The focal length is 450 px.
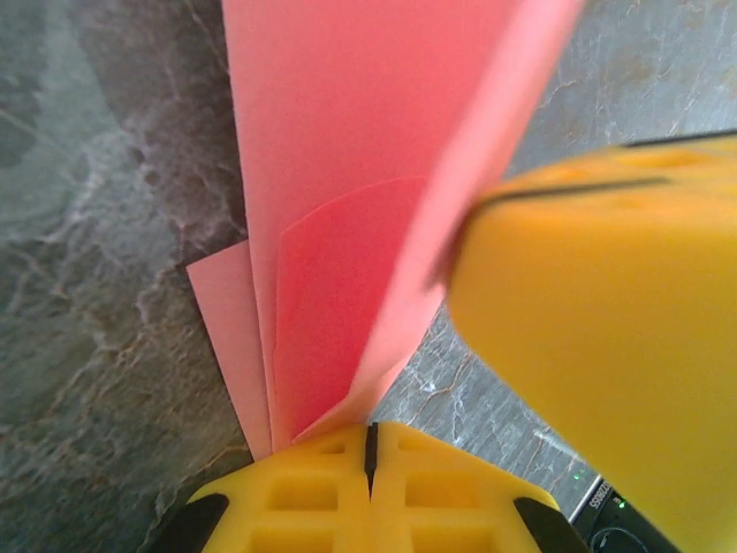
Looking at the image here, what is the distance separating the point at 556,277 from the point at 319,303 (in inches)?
1.39

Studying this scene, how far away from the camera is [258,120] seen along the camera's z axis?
2.16 inches

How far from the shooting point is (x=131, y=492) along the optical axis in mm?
60

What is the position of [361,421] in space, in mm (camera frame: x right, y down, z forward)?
(0, 28, 90)

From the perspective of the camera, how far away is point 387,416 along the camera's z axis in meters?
0.10

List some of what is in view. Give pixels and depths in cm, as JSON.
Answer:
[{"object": "paper", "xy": [347, 207], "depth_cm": 6.4}]

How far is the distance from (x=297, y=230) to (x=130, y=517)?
0.05m

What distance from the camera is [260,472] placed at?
69 mm

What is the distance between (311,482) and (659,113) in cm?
17.8

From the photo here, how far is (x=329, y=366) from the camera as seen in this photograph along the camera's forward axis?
0.07 metres

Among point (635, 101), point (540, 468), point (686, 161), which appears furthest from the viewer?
point (540, 468)

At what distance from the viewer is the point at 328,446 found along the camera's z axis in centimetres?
7.9

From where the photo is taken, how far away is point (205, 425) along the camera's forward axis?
66mm

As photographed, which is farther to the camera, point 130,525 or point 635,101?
point 635,101

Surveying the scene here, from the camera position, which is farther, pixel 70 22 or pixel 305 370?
pixel 305 370

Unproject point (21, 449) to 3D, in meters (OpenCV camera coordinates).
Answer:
(-0.037, 0.019, 0.049)

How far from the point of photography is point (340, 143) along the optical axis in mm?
60

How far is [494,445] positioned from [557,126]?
0.10 metres
